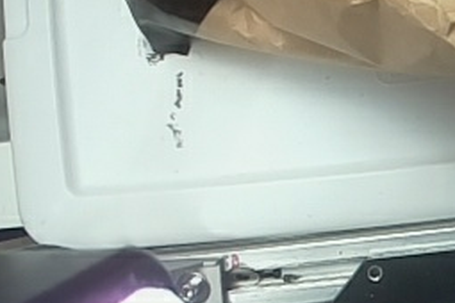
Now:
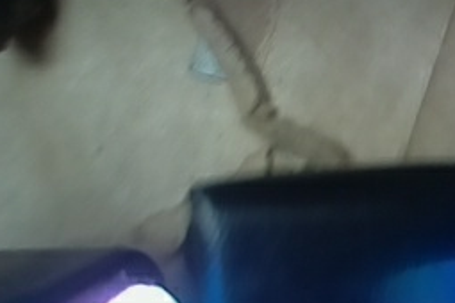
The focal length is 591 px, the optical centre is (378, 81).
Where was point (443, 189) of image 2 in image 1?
out of view
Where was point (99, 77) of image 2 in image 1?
out of view
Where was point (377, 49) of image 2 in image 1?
out of view
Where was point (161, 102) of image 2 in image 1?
out of view
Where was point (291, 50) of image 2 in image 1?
out of view
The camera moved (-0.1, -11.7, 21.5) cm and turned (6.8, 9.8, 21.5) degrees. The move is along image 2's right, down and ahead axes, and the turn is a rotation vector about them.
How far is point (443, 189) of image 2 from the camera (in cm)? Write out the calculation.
Match in image 1: out of view, so can't triangulate
Depth by eye: about 7.3 cm
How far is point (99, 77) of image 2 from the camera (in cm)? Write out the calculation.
Match in image 1: out of view, so can't triangulate
Depth by eye: about 9.5 cm
